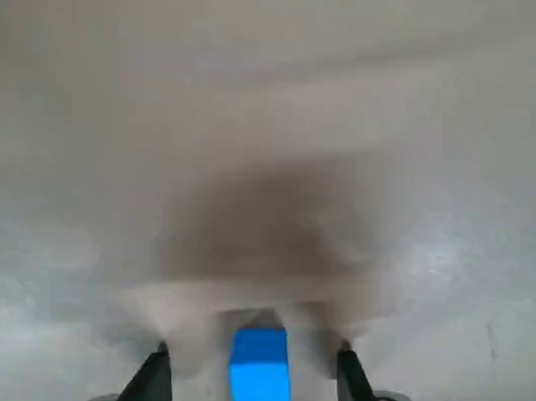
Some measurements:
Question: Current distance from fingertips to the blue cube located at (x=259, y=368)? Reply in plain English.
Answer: The fingertips are 1.3 inches from the blue cube located at (x=259, y=368).

